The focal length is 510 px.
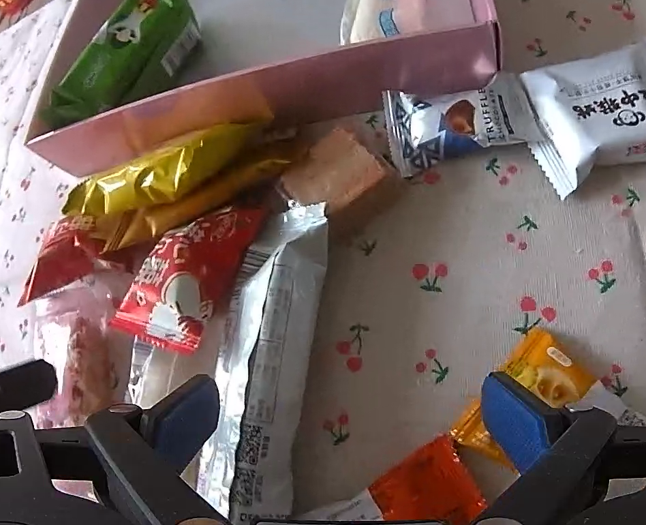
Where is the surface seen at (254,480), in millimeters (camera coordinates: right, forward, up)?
(-24, 162, -74)

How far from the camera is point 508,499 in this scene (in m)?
0.06

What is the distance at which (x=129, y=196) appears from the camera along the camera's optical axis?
0.676 feet

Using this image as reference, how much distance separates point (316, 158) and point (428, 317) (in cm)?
8.0

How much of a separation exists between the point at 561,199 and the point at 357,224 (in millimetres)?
84

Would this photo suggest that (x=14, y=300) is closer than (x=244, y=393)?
No

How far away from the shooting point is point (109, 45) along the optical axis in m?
0.24

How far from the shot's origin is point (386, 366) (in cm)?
18.9

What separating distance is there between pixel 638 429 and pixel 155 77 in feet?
0.89

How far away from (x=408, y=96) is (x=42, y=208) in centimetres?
23.8

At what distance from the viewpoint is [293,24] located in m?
0.27

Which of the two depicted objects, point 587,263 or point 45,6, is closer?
point 587,263

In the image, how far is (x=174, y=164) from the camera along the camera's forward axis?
19.6 cm

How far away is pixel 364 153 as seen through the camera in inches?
7.90

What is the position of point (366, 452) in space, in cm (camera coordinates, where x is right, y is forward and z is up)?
(1.6, 18.0, -7.1)

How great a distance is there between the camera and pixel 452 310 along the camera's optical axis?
0.19 meters

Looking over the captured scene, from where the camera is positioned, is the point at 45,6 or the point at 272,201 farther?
the point at 45,6
